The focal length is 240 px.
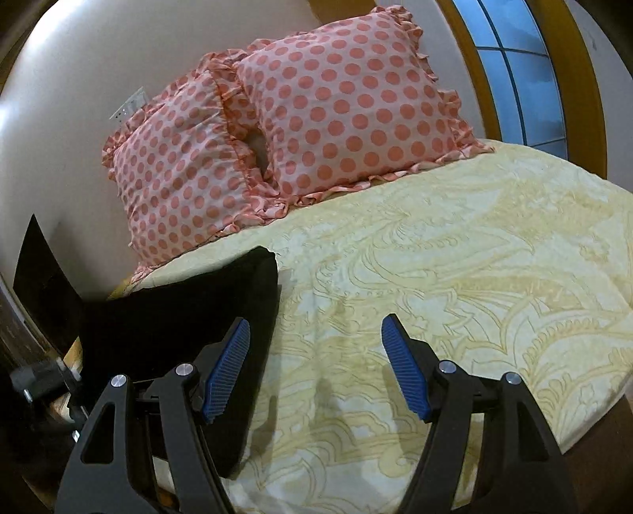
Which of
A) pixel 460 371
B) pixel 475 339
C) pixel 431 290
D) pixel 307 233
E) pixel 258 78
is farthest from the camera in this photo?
pixel 258 78

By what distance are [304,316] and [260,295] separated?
1.64 inches

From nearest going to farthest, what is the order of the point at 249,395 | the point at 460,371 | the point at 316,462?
the point at 460,371 < the point at 316,462 < the point at 249,395

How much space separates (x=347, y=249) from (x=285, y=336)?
11.4 cm

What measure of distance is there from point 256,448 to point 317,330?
0.320ft

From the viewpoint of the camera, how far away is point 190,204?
471 mm

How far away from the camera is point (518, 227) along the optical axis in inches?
6.66

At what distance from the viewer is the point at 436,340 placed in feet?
0.423

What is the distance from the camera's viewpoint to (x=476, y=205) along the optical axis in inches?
9.02

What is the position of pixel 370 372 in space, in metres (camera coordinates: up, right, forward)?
(-0.067, 0.032, 0.132)

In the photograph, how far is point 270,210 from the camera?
1.438ft

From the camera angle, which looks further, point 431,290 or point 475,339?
point 431,290

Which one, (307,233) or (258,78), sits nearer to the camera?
(307,233)

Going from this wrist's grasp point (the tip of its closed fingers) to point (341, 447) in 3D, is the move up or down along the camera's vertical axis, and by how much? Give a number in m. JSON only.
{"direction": "down", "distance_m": 0.058}

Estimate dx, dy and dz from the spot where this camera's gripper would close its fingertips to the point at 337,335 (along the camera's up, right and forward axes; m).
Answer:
(-0.017, 0.013, 0.039)

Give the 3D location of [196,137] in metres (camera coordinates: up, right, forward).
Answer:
(0.267, -0.262, 0.441)

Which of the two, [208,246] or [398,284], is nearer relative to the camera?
[398,284]

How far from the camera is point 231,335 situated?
0.319ft

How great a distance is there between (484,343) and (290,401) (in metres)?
0.122

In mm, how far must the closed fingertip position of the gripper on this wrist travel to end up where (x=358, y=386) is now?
43

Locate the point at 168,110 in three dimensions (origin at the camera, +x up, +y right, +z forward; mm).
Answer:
(355, -353, 425)

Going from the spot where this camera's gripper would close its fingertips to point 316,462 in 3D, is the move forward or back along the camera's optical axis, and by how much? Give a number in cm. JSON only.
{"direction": "back", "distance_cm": 3.6}

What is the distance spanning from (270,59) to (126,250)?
2.529 ft

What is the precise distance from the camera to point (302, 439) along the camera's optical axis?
0.354 ft

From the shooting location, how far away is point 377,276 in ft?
0.654

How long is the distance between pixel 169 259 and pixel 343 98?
0.524 meters

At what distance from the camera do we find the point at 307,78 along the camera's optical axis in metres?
0.347
